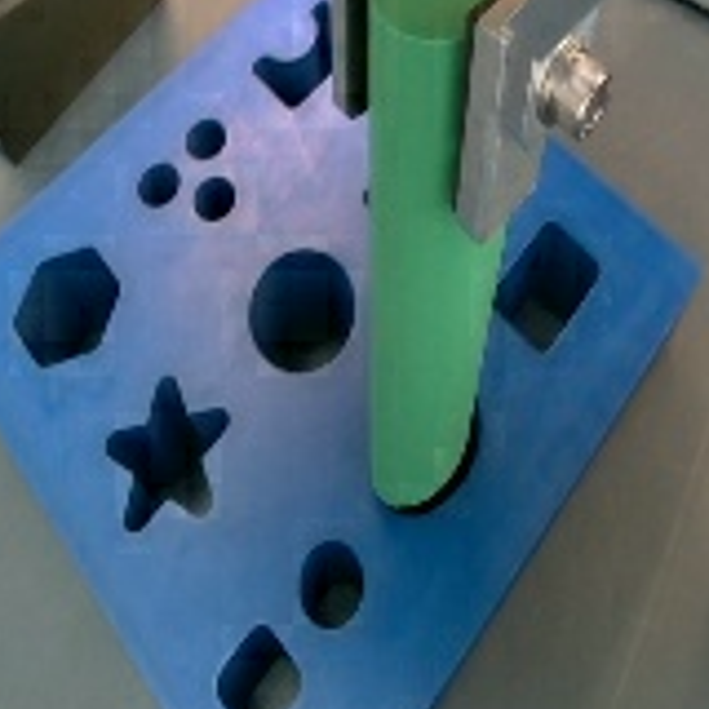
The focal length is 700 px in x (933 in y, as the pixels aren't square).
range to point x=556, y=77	10.6 cm.
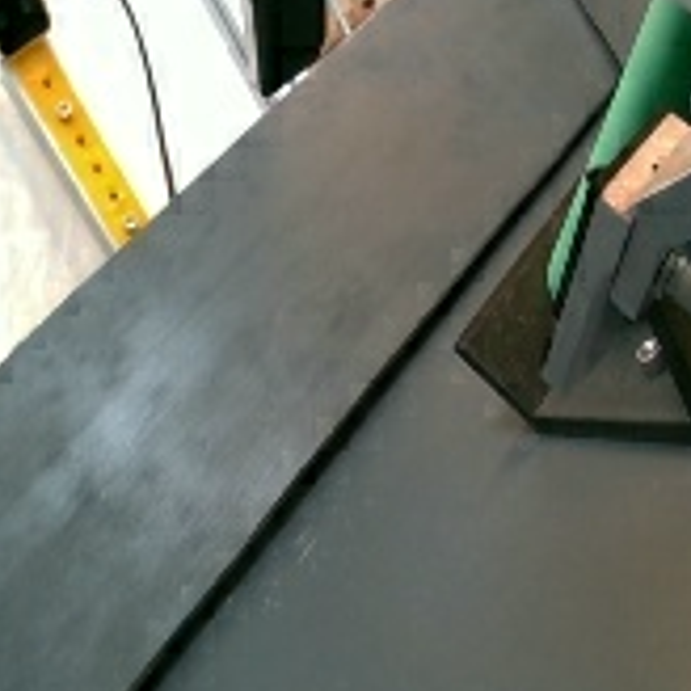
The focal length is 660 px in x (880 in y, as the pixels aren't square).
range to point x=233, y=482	37.9 cm.
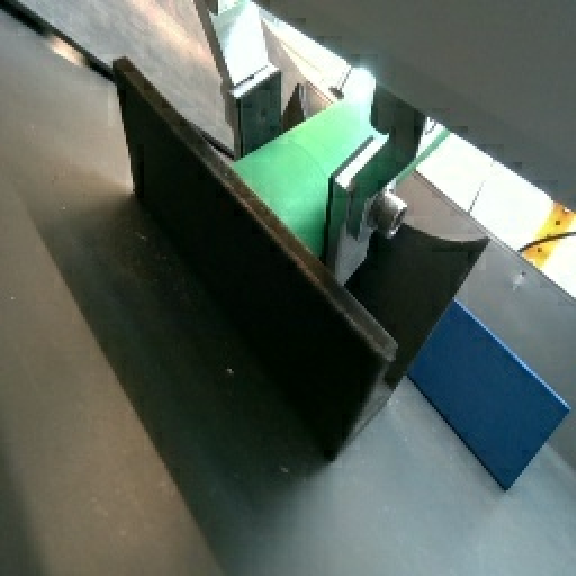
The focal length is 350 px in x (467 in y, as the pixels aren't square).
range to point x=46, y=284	8.3 cm.
